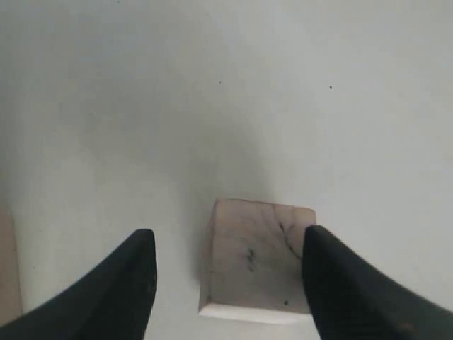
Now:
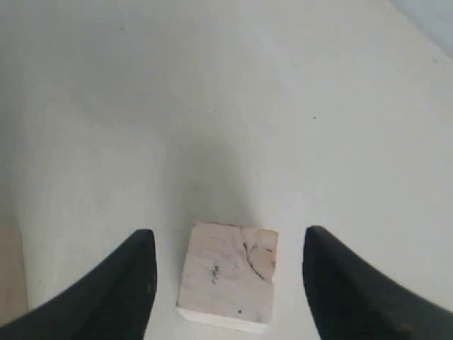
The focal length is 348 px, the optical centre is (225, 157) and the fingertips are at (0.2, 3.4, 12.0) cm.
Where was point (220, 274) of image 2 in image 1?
[257, 259]
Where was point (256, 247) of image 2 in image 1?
[294, 227]
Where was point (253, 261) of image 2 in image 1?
[293, 243]
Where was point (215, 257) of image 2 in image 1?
[248, 240]
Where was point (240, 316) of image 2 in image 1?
[287, 308]
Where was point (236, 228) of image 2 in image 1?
[267, 206]
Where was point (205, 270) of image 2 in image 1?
[239, 256]
